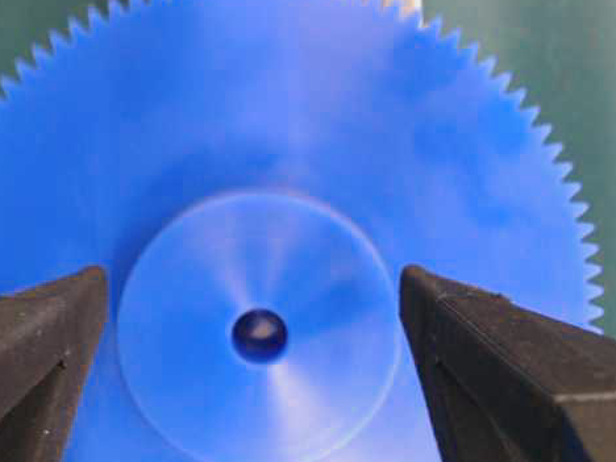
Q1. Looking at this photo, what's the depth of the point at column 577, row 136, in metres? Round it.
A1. ~0.28 metres.

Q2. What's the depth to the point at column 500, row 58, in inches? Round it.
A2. ~11 inches.

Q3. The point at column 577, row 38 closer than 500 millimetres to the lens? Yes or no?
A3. Yes.

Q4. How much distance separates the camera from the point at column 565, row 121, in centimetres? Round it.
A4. ~28 centimetres.

